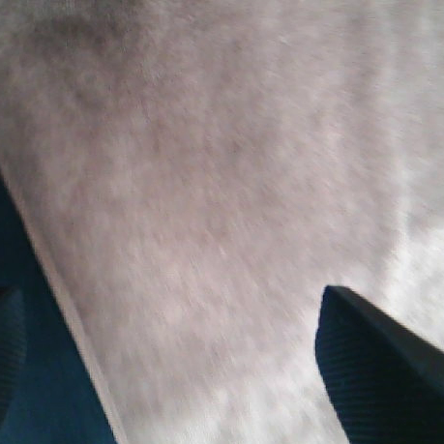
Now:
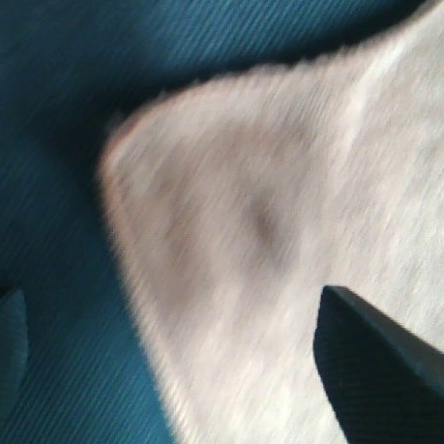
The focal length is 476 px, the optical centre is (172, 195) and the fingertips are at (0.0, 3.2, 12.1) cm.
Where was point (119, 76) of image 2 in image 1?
out of view
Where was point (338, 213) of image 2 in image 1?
[159, 99]
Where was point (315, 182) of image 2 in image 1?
[135, 72]
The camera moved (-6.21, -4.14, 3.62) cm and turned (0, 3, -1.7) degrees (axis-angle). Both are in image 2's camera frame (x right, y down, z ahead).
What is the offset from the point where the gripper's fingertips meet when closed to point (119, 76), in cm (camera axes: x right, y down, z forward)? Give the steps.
Match in image 1: out of view, so can't triangulate
Estimated depth ~ 11.4 cm
Right of the camera = (x - centre x) * depth / focal length = (119 - 172) * 11.4 / 476 = -1.3 cm
Down from the camera = (y - centre y) * depth / focal length = (76 - 195) * 11.4 / 476 = -2.9 cm
Offset = (right, down, depth) - fingertips = (-1.3, -2.9, 11.4) - (0.0, 3.2, 12.1) = (-1.3, -6.1, -0.7) cm
Would the fingertips close on that exact spot? no
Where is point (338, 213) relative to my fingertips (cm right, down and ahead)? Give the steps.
Match in image 1: (159, 99)
Lens distortion: small
Without the rotation = (159, 99) rotated by (0, -3, 1.7) degrees = (137, 98)
Shift in x = 137 - 338 = -201 px
Pixels from centre = 137 - 172 = -35 px
Depth = (focal length * move right - pixels from centre * move ahead) / shift = (476 * (-6.21) - (-35) * 3.62) / (-201) = (-2955.96 - (-126.7)) / (-201) = -2829.26 / (-201) = 14.1 cm
Right of the camera = (x - centre x) * depth / focal length = (338 - 172) * 14.1 / 476 = 4.9 cm
Down from the camera = (y - centre y) * depth / focal length = (213 - 195) * 14.1 / 476 = 0.5 cm
Offset = (right, down, depth) - fingertips = (4.9, 0.5, 14.1) - (0.0, 3.2, 12.1) = (4.9, -2.7, 2.0) cm
Would the fingertips close on that exact spot? no
